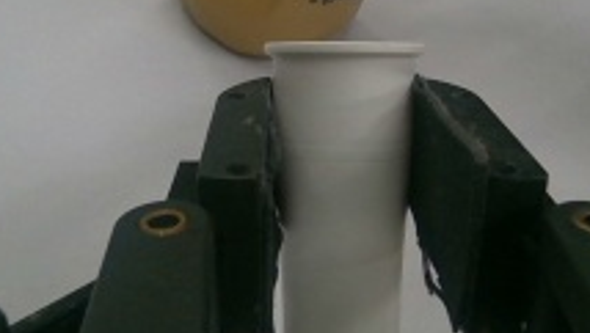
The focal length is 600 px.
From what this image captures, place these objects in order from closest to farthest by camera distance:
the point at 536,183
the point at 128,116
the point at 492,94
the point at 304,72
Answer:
the point at 536,183 < the point at 304,72 < the point at 128,116 < the point at 492,94

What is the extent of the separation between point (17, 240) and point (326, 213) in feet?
0.37

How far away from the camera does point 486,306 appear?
0.246 feet

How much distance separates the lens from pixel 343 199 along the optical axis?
0.305ft

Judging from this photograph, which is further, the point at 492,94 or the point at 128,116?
the point at 492,94

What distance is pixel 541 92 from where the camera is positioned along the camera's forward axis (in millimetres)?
277

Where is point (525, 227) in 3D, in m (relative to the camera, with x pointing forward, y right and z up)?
(0.071, 0.027, -0.007)

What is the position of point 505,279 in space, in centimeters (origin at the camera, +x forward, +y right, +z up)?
(7.4, 2.5, -1.3)

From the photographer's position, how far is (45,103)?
20.2 centimetres

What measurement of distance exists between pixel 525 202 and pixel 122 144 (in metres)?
0.15

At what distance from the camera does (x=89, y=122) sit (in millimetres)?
202

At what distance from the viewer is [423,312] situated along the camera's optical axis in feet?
0.61

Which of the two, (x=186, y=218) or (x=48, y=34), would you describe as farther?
(x=48, y=34)

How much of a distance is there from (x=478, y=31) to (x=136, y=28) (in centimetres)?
16.8

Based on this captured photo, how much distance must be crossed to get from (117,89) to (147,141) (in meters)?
0.03

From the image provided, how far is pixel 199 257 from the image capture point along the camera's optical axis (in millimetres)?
66

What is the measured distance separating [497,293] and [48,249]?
134mm

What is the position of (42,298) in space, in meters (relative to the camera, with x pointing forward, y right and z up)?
(0.160, -0.067, -0.035)

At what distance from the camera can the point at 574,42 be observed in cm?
31.4

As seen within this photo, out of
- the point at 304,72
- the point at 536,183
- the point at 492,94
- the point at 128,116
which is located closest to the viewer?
the point at 536,183

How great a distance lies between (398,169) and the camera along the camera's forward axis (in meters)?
0.09

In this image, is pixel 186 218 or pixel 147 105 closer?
pixel 186 218
